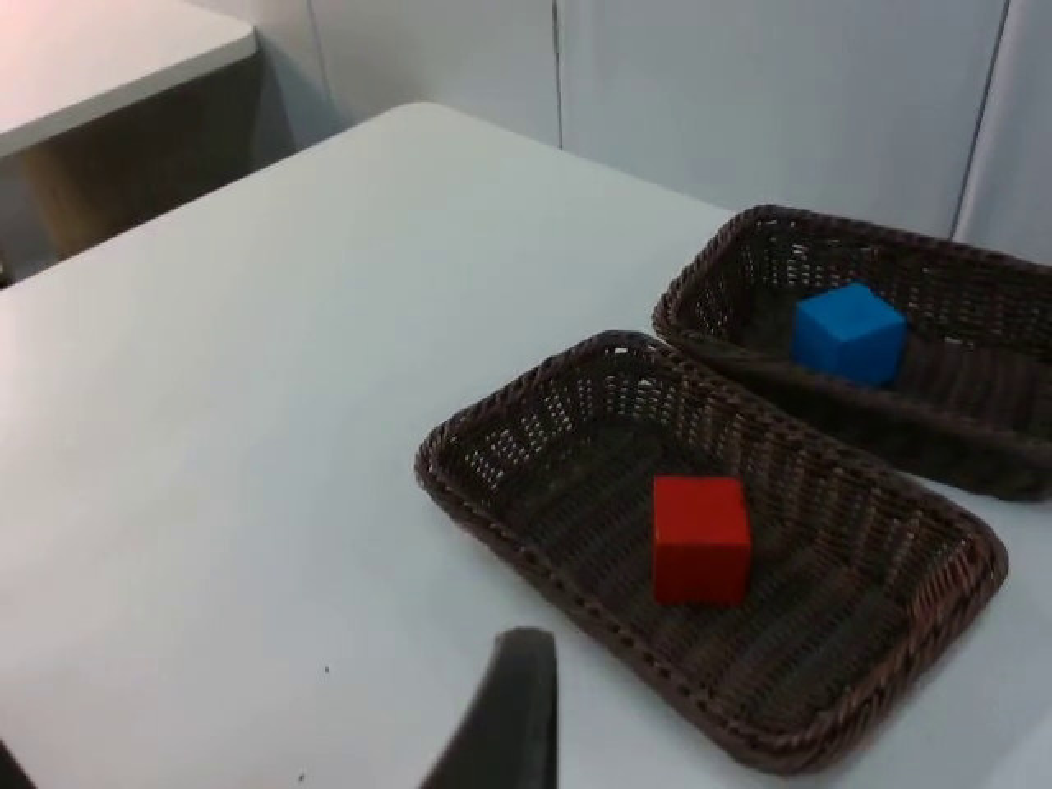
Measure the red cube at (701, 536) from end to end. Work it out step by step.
Actual size ≈ 6.8 cm
Opposite edges: (701, 479), (701, 602)
Apparent size = 602 − 479 = 123 px
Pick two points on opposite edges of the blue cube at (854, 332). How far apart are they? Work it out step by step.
Actual size ≈ 7.1 cm
Opposite edges: (796, 315), (903, 346)
Apparent size = √((903 − 796)² + (346 − 315)²) = 111 px
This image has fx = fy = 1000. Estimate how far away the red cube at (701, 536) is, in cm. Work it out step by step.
Distance from the camera = focal length × actual size / apparent size = 1000 × 6.8 / 123 = 55.3 cm
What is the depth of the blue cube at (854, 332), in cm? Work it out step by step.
Distance from the camera = focal length × actual size / apparent size = 1000 × 7.1 / 111 = 64.0 cm
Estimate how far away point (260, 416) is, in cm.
72.6
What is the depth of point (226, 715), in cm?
53.8
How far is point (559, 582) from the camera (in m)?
0.513
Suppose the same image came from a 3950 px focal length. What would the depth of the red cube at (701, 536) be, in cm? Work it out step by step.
Distance from the camera = focal length × actual size / apparent size = 3950 × 6.8 / 123 = 218.4 cm
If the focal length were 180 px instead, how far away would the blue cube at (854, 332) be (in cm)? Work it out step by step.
Distance from the camera = focal length × actual size / apparent size = 180 × 7.1 / 111 = 11.5 cm
